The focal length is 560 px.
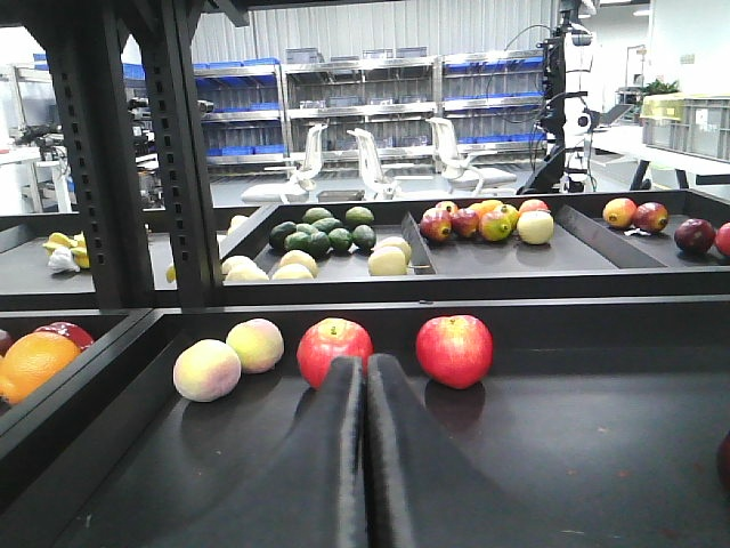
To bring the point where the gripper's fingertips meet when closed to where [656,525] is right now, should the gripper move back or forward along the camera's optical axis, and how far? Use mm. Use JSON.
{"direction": "forward", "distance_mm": 362}

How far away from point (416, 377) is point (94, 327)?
503 millimetres

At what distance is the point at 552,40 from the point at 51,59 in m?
1.978

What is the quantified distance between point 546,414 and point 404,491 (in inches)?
25.30

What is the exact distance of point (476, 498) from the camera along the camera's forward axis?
0.226 feet

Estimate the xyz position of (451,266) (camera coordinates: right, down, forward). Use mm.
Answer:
(193, 21, 1210)

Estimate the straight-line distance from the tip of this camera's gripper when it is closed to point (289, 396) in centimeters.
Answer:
63.6

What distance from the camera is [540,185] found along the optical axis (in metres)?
2.404

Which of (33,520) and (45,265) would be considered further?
(45,265)

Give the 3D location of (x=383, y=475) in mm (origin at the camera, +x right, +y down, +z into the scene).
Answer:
(3, 31, 81)

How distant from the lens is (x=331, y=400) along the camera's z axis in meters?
0.095

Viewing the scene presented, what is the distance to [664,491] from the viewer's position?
52.2 centimetres

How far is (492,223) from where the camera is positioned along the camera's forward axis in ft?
4.486

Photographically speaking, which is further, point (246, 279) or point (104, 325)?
point (246, 279)

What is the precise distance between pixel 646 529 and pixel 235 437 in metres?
0.421

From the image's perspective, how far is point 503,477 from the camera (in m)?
0.556

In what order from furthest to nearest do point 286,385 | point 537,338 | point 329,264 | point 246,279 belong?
point 329,264 → point 246,279 → point 537,338 → point 286,385

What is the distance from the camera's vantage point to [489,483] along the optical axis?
73 mm

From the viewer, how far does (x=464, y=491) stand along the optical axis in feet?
0.231

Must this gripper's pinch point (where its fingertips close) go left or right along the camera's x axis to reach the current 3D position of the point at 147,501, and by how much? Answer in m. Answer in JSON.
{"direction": "left", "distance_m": 0.207}

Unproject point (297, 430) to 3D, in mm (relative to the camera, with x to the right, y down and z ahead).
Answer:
(-10, 26, 84)

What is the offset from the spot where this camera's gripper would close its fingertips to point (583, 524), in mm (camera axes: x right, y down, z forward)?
(191, 200, 369)

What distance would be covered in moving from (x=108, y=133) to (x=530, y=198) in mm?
1112

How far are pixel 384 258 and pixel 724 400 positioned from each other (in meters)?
0.580

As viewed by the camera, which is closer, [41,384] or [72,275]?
[41,384]

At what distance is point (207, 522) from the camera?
6.2cm

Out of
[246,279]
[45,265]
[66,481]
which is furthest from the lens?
[45,265]
